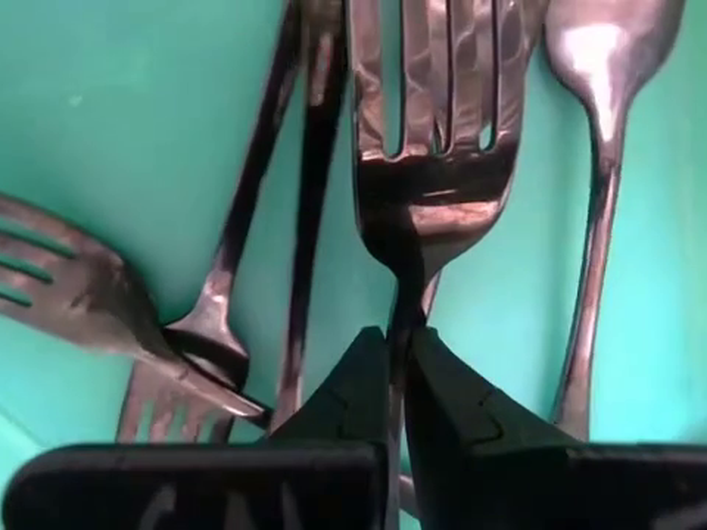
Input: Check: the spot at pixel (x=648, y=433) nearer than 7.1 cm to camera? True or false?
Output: False.
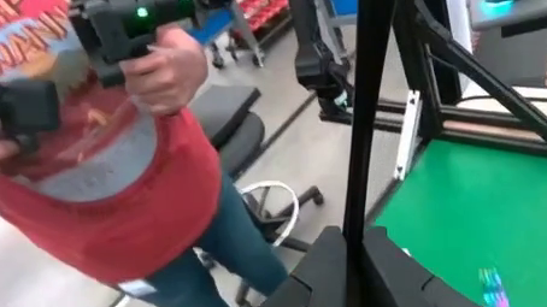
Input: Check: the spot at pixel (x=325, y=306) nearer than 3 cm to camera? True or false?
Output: False.
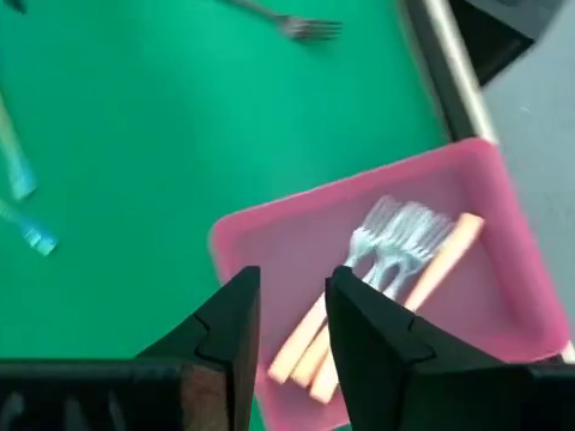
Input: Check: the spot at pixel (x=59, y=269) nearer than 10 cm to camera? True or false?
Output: False.
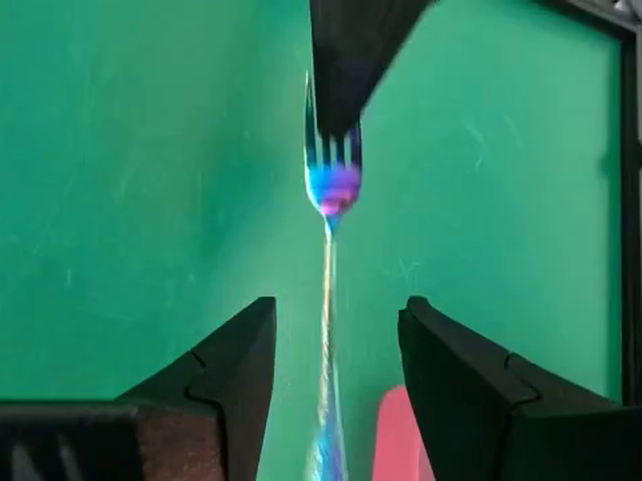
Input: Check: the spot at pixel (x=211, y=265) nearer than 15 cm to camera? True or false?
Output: False.
